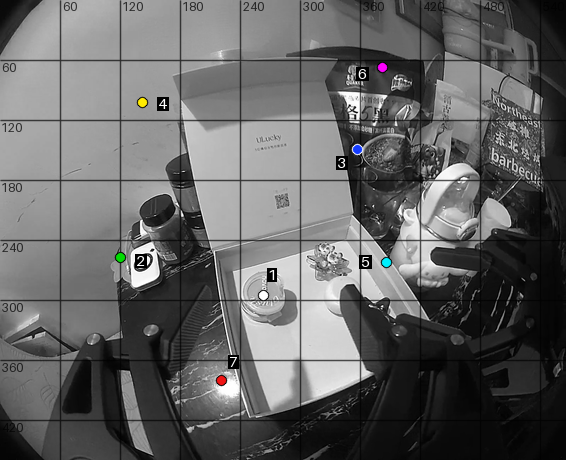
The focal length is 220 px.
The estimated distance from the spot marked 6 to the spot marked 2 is 595mm.
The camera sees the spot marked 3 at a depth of 356mm.
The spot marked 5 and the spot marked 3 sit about 207mm from each other.
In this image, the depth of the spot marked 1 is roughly 250mm.
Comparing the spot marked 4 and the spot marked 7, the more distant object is the spot marked 4.
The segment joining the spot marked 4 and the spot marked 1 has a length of 382mm.
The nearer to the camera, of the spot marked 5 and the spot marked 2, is the spot marked 5.
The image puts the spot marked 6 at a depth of 244mm.
